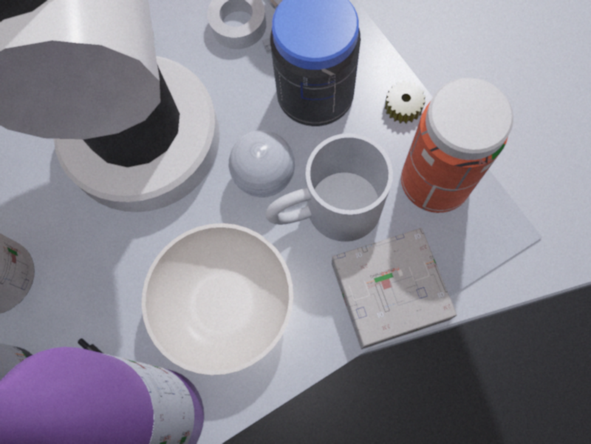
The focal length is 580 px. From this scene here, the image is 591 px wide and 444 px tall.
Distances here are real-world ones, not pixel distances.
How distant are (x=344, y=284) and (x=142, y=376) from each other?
18.4 cm

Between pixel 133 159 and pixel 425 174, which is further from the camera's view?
pixel 133 159

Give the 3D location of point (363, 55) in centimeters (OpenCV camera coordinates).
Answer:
(6.5, -15.9, 55.3)

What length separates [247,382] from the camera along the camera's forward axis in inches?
18.35

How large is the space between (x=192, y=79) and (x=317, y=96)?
11.8 centimetres

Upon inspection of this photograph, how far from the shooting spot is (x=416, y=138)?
0.430m

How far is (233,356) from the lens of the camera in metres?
0.459

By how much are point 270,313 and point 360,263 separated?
8.4 cm

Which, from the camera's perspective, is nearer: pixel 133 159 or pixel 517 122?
pixel 133 159

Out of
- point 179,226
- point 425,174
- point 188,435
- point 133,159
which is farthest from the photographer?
point 179,226

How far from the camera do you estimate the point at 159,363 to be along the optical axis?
47.3 cm

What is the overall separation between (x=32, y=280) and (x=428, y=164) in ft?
1.117

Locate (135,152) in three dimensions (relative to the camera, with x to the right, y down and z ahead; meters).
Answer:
(-0.129, -0.056, 0.465)

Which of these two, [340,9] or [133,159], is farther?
[133,159]

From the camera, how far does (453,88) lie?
39.8 cm

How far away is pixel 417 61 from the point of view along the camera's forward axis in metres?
0.553

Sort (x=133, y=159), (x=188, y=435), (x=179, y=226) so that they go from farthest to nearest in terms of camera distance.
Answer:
(x=179, y=226)
(x=133, y=159)
(x=188, y=435)

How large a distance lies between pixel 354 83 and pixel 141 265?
241 millimetres

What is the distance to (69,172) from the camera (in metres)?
0.490

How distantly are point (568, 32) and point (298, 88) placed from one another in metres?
0.285

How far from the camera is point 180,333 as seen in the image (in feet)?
1.539

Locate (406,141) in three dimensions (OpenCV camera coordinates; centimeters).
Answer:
(10.1, -7.3, 52.5)

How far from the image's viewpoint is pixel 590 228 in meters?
0.498
